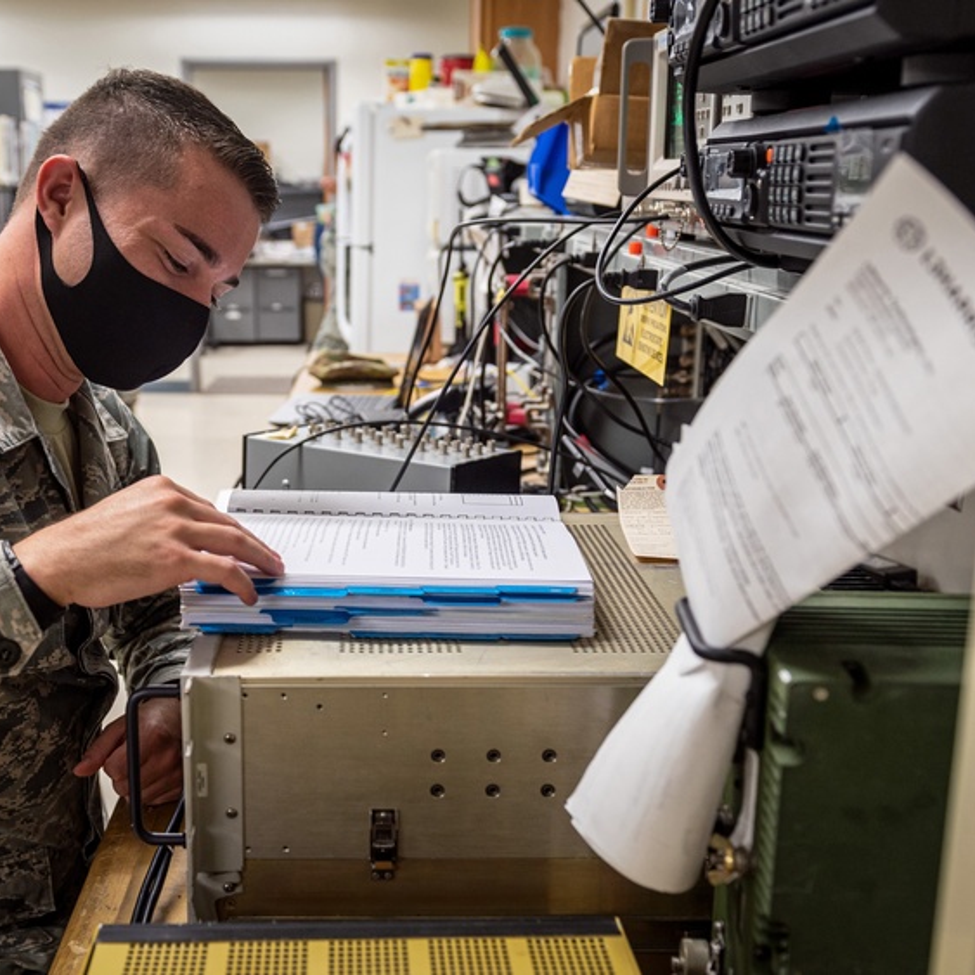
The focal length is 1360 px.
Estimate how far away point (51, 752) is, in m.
1.010
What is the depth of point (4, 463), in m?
0.986
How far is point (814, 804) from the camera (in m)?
0.592
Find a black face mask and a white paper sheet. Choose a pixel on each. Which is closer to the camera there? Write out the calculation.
Black face mask: at (118, 314), depth ~ 102.5 cm
White paper sheet: at (807, 490), depth ~ 51.2 cm
Depths: 51.2 < 102.5
Answer: white paper sheet
